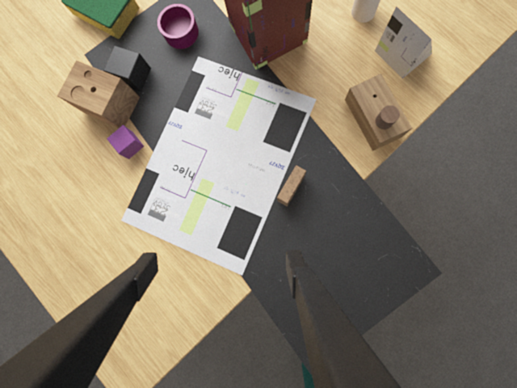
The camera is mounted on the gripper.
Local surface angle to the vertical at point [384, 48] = 0 degrees
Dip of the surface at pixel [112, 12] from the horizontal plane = 1 degree
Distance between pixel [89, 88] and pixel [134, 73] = 2.7 inches
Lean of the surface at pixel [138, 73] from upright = 0 degrees
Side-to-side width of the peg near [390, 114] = 1.0 inches
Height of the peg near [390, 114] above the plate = 1.0 inches
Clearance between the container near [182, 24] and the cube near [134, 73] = 2.0 inches
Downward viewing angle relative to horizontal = 81 degrees
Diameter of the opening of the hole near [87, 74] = 0.5 inches
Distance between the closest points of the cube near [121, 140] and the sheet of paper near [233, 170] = 0.7 inches
